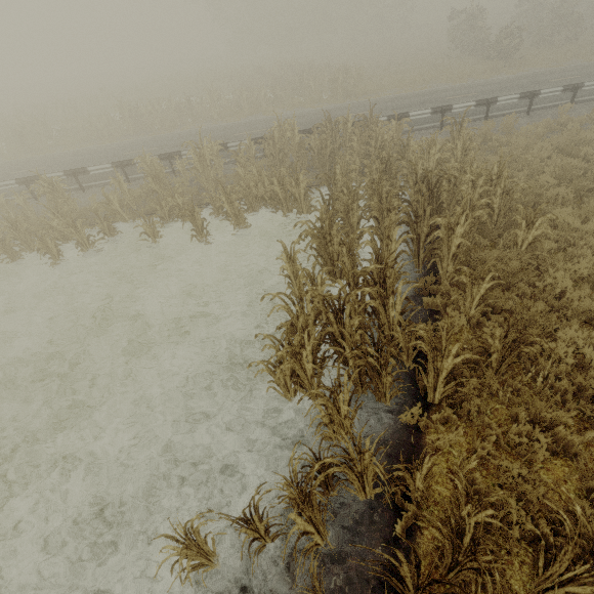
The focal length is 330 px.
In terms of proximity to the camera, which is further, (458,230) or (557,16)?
(557,16)

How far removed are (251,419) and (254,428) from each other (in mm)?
195

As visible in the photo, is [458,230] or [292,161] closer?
[458,230]

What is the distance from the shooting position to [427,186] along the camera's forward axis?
306 inches

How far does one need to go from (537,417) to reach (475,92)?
1982cm

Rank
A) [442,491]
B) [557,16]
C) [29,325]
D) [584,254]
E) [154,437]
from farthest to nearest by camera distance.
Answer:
[557,16]
[29,325]
[584,254]
[154,437]
[442,491]

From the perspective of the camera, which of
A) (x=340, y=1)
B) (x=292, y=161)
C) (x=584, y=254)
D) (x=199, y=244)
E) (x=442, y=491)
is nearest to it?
(x=442, y=491)

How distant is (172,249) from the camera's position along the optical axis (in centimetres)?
1138

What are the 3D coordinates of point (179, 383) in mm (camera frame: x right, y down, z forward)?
(-2420, 1795, 6796)

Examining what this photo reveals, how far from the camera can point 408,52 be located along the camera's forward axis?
112 ft

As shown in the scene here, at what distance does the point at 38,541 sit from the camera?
496 centimetres

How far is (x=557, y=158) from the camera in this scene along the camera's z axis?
1069 centimetres

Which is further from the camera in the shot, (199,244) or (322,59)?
(322,59)

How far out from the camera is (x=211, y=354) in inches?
285

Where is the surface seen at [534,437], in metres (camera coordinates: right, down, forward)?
(3.00, 1.78, 4.05)

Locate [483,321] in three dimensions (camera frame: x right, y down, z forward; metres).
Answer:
(3.49, 0.45, 6.03)

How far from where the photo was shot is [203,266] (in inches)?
405

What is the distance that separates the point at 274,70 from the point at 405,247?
91.5 feet

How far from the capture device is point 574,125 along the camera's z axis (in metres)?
12.3

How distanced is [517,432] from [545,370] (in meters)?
1.29
